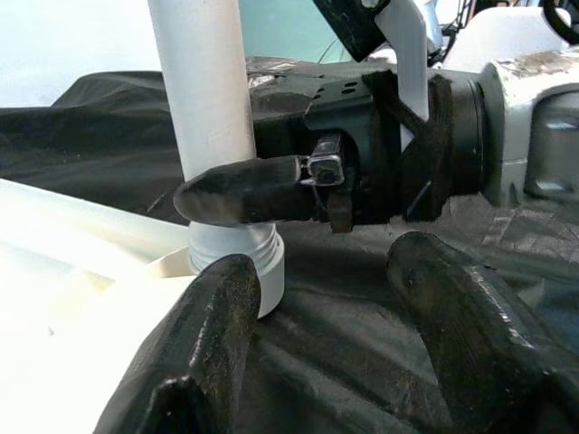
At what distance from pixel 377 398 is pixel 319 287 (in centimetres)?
7.6

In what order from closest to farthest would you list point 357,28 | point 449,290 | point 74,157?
1. point 449,290
2. point 357,28
3. point 74,157

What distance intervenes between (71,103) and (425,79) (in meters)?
0.489

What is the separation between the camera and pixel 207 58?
14.3 centimetres

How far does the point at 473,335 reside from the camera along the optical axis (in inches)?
2.51

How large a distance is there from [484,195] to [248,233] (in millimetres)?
104

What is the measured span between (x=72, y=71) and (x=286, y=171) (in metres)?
0.543

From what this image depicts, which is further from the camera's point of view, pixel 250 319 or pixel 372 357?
pixel 372 357

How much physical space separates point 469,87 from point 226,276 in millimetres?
115

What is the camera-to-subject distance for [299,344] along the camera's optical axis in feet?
0.668

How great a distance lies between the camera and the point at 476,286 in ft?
0.222

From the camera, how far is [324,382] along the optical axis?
0.186m

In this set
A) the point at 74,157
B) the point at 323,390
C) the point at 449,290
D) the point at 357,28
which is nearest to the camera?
the point at 449,290

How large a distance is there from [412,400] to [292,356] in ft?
0.208

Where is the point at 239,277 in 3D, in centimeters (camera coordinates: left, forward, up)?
(1.3, 8.7, -1.5)

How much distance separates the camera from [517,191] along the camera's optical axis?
0.436ft

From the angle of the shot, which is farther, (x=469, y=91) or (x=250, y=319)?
(x=469, y=91)

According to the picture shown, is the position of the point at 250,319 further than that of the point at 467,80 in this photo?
No

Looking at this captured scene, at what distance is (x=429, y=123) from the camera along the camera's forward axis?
12.9cm

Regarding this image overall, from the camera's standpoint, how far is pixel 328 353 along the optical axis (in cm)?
19.9

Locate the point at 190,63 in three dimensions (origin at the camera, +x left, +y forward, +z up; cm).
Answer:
(4.0, 14.3, 6.0)

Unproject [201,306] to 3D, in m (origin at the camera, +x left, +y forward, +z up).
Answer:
(0.017, 0.069, -0.017)

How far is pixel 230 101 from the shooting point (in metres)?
0.151
